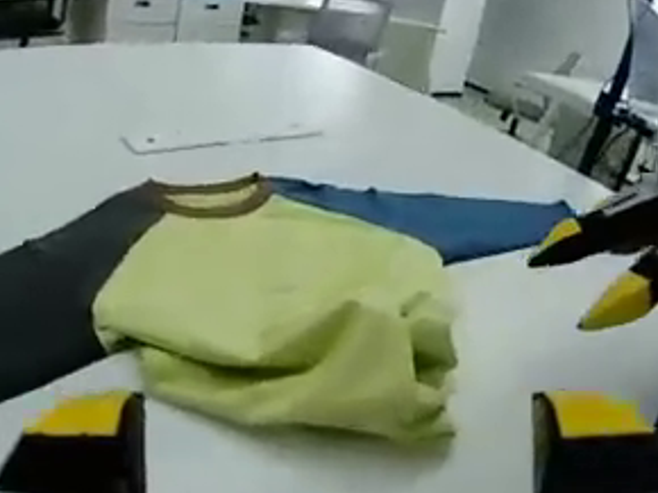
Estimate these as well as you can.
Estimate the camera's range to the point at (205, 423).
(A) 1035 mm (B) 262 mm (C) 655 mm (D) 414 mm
(B)
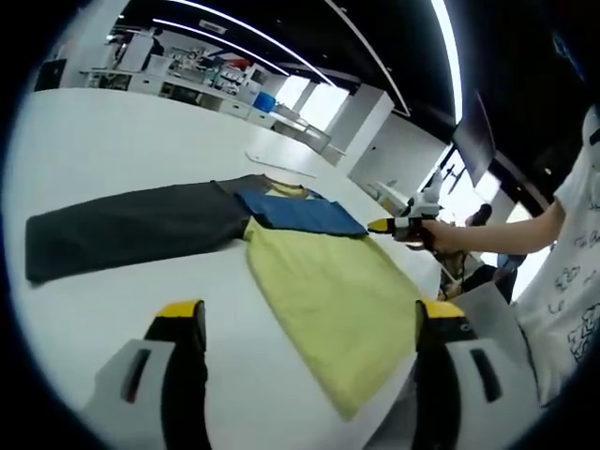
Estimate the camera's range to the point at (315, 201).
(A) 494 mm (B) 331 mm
(A)
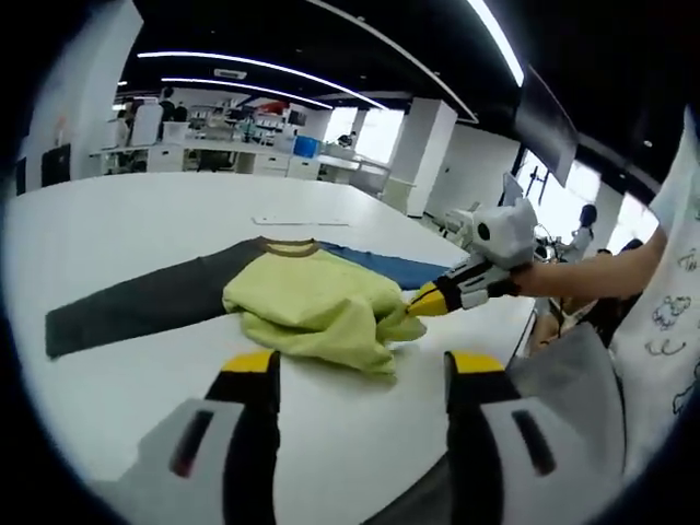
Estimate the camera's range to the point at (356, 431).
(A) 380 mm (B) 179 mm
(B)
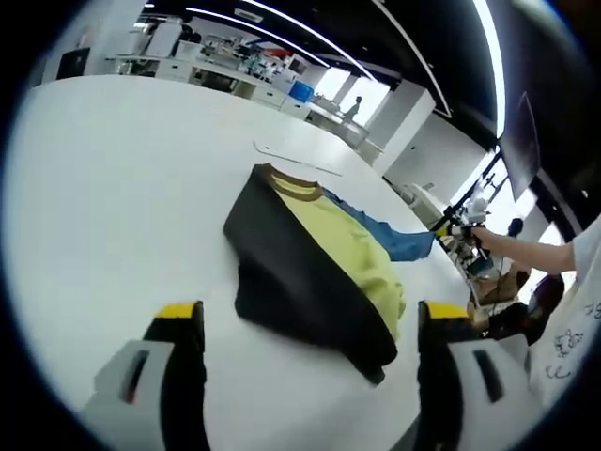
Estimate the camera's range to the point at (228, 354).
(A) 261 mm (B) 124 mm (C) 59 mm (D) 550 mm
(B)
